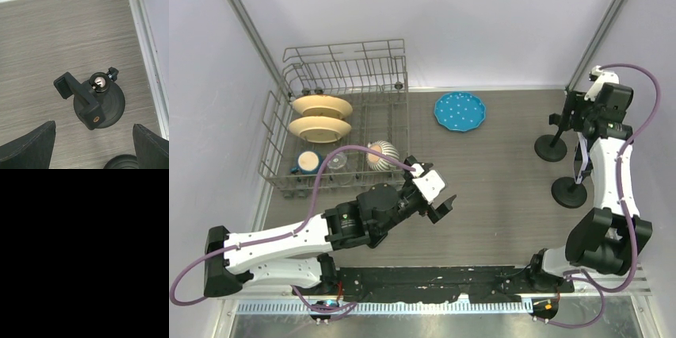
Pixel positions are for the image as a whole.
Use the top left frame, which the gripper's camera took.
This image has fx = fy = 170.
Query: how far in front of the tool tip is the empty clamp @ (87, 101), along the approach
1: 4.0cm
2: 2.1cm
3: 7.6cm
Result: 1
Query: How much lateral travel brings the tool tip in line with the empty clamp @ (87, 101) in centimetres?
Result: left: 0.7cm
